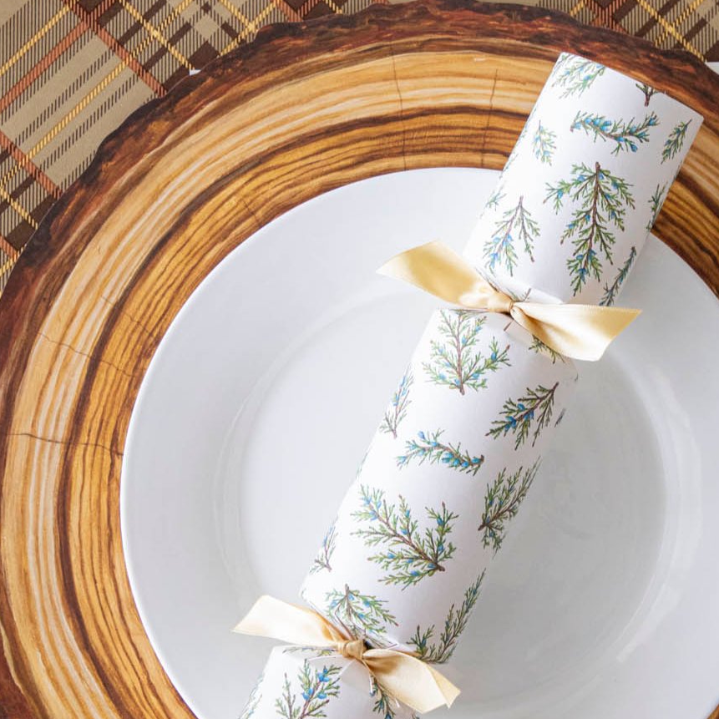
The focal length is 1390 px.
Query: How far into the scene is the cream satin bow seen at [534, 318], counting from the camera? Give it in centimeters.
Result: 46.2 cm.
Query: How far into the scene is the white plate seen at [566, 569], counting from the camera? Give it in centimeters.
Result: 52.0 cm.
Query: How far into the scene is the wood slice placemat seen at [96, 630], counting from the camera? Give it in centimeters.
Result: 52.5 cm.
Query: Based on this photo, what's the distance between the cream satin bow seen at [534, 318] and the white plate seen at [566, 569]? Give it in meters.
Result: 0.106 m.
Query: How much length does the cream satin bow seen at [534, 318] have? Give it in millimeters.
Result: 80 mm.
